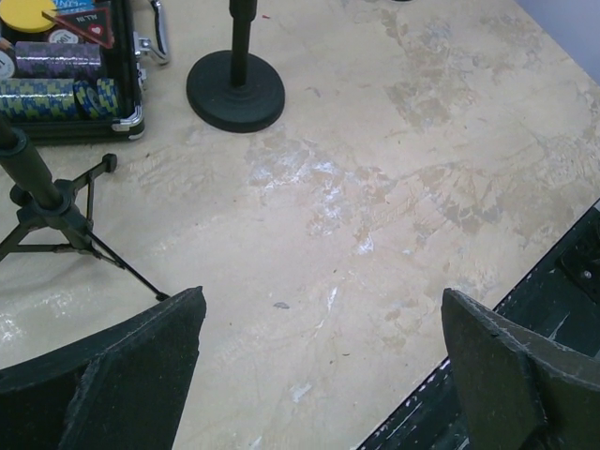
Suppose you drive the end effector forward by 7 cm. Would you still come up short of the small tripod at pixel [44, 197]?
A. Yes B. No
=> A.
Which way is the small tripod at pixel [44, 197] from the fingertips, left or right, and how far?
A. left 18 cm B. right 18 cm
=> A.
